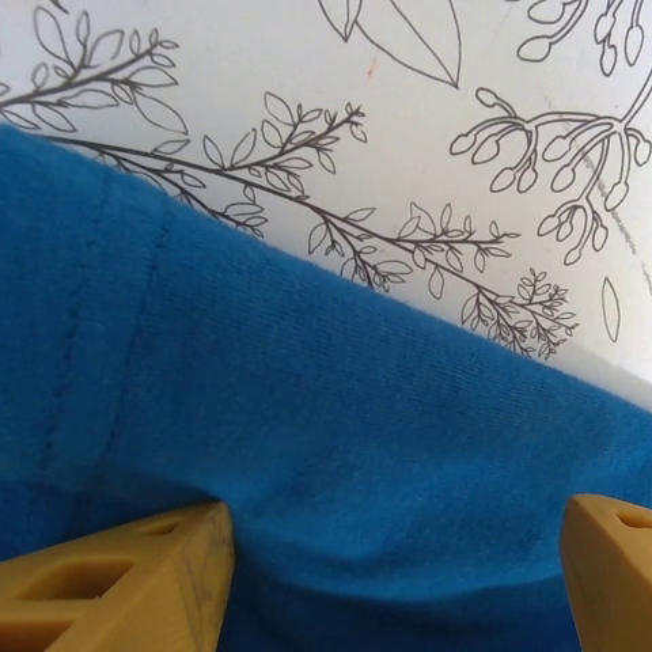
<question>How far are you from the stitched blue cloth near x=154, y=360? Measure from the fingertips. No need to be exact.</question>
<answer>5 cm.</answer>
